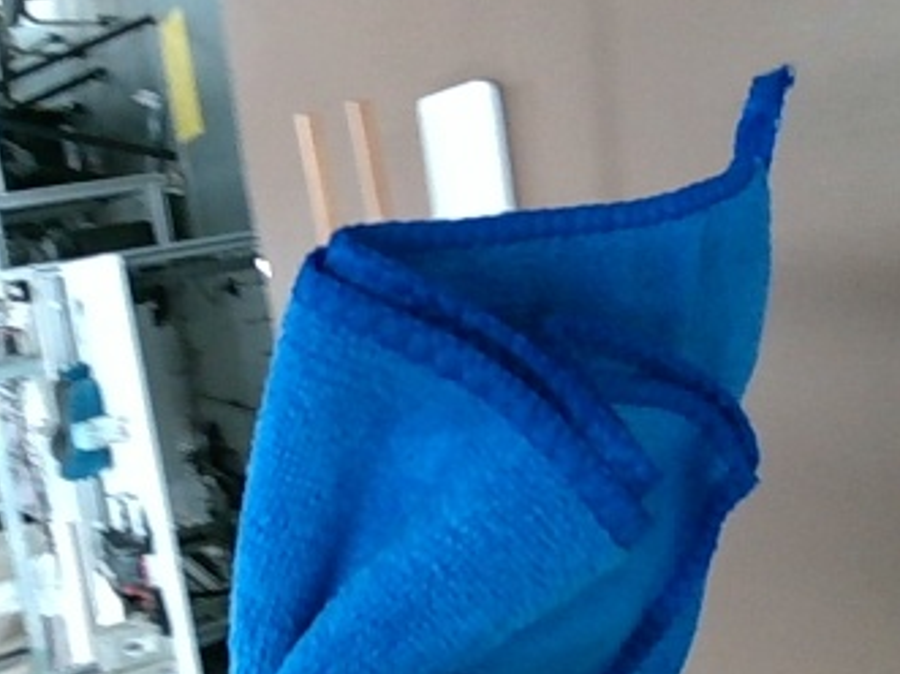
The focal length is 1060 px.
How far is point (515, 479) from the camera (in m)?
0.137
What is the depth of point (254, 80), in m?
1.320
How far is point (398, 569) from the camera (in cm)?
14.0
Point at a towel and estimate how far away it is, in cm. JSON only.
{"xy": [504, 455], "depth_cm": 13.8}
